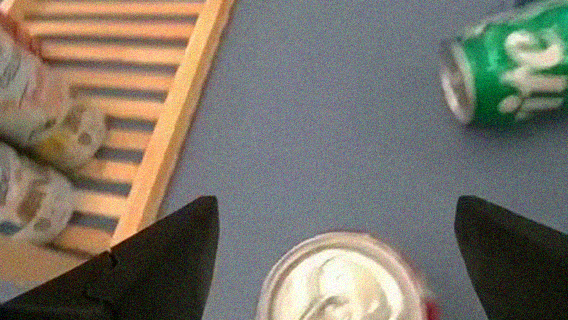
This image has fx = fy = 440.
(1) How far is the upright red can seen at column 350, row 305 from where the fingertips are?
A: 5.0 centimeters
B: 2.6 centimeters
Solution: A
